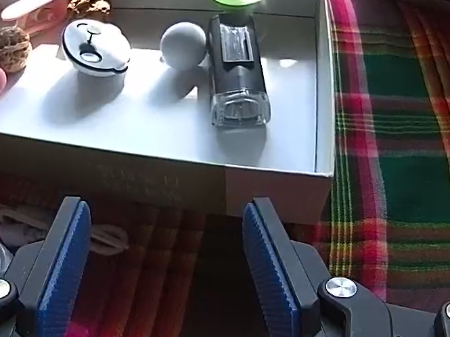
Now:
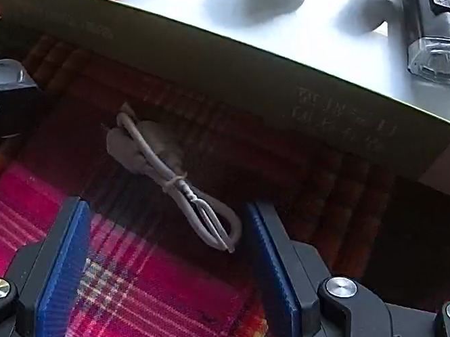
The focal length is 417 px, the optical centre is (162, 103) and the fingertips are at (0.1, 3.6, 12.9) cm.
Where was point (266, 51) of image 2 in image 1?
[78, 145]
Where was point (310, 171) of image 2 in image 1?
[131, 227]
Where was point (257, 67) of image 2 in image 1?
[72, 160]
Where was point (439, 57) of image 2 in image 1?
[236, 106]
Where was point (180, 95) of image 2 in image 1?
[28, 187]
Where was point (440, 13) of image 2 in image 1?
[232, 69]
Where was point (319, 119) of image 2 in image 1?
[124, 185]
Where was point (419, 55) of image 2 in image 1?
[217, 110]
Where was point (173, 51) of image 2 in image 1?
[16, 158]
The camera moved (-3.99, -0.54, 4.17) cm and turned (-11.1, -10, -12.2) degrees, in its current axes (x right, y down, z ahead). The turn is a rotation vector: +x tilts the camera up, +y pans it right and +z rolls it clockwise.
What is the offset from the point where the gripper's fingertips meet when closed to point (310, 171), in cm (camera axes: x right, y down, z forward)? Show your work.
Match in image 1: (131, 227)
Lens distortion: too large to triangulate
Depth ≈ 13.4 cm
Right of the camera ≈ 5.0 cm
Down from the camera ≈ 2.3 cm
From the fingertips = (right, down, depth) − fingertips = (5.0, 2.3, 13.4) − (0.1, 3.6, 12.9) = (4.9, -1.3, 0.5) cm
Would the fingertips close on that exact spot? maybe
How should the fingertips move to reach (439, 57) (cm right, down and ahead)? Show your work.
Match in image 1: (236, 106)
Lens distortion: too large to triangulate
Depth ≈ 13.3 cm
Right of the camera ≈ 10.6 cm
Down from the camera ≈ -1.8 cm
From the fingertips = (right, down, depth) − fingertips = (10.6, -1.8, 13.3) − (0.1, 3.6, 12.9) = (10.5, -5.4, 0.4) cm
Would the fingertips close on that exact spot? no
